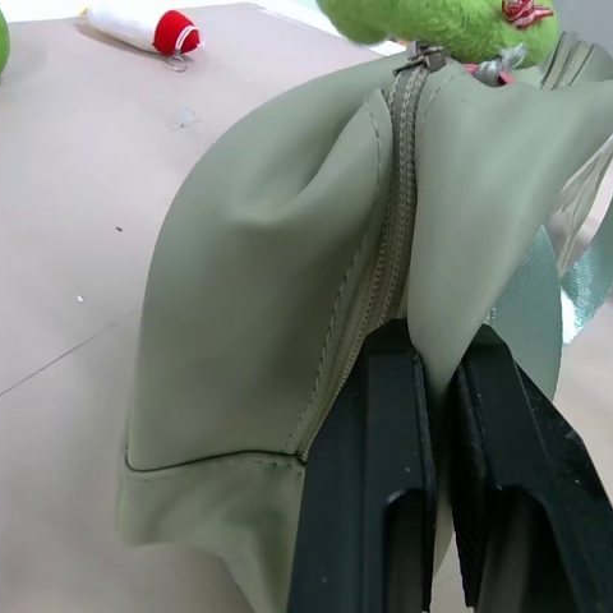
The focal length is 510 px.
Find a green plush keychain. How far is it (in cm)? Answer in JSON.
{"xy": [479, 31], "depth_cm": 13.1}
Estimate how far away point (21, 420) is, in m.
0.188
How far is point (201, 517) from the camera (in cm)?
12.0
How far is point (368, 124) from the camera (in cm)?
9.1
